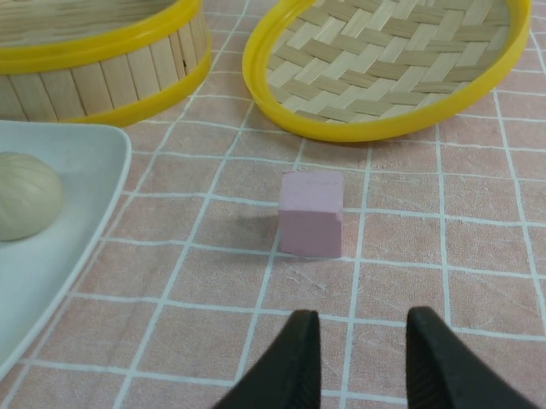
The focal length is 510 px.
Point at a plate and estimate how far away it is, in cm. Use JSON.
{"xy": [364, 69], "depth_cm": 41.3}
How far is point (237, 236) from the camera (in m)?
0.301
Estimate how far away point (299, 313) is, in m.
0.114
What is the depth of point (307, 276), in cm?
27.9
